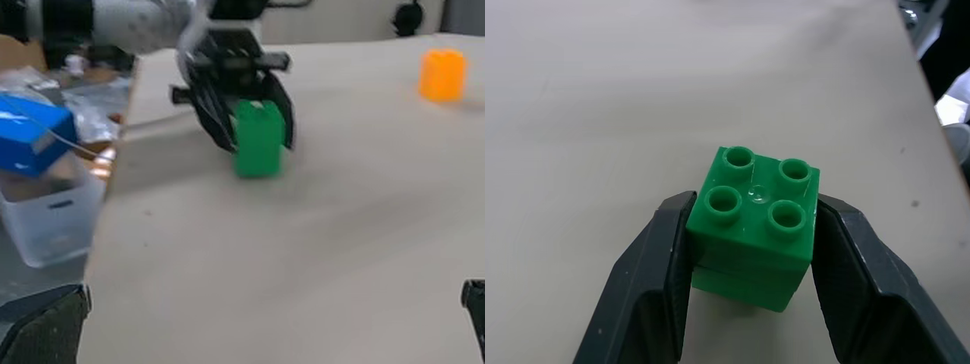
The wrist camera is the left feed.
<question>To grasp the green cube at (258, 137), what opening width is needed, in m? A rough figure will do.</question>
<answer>Looks like 0.03 m.</answer>
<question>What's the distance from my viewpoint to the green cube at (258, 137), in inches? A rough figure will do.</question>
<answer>Somewhere near 14 in.</answer>
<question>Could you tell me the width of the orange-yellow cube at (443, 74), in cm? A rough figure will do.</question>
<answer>Maybe 4 cm.</answer>
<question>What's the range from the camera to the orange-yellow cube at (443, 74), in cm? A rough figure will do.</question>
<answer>It's roughly 51 cm from the lens.</answer>
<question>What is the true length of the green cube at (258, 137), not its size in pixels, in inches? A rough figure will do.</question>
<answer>I'd put the green cube at (258, 137) at 2 in.</answer>
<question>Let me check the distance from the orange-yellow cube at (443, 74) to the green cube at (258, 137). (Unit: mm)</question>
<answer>I get 251 mm.</answer>
